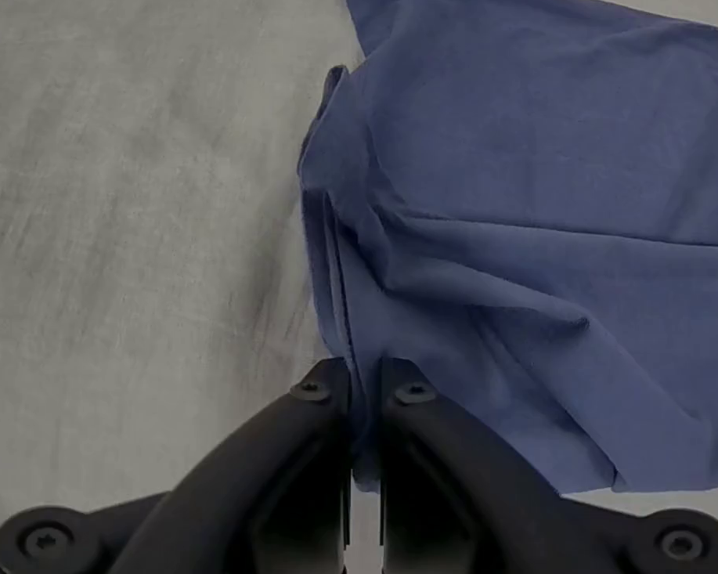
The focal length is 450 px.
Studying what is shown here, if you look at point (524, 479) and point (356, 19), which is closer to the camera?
point (524, 479)

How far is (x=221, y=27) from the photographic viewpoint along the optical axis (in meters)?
0.23

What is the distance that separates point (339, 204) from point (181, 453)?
120 millimetres

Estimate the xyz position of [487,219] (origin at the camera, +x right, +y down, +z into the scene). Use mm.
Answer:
(56, -28, 187)

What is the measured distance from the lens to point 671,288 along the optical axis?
0.592ft

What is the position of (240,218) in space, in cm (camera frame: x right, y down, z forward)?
(-5.3, -2.9, 19.1)

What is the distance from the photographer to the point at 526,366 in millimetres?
169

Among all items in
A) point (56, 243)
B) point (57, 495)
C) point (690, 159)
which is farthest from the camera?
point (690, 159)

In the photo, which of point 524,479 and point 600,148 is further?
point 600,148

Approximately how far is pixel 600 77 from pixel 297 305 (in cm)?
21.8

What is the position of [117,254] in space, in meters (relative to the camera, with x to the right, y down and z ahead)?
(-0.109, -0.010, 0.182)

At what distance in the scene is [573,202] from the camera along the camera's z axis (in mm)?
193

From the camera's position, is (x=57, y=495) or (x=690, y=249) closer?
(x=57, y=495)

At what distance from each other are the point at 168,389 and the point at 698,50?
40.1 cm

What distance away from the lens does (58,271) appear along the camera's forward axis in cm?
17.7

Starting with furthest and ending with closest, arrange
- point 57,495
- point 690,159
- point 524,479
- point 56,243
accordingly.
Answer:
1. point 690,159
2. point 56,243
3. point 57,495
4. point 524,479

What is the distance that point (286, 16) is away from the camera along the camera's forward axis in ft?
0.76

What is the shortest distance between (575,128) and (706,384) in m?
0.15

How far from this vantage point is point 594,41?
0.753ft

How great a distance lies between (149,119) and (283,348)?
0.14m

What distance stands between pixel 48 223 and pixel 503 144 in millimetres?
229

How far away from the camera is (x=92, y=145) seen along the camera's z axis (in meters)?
0.20

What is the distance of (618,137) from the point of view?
0.681 ft
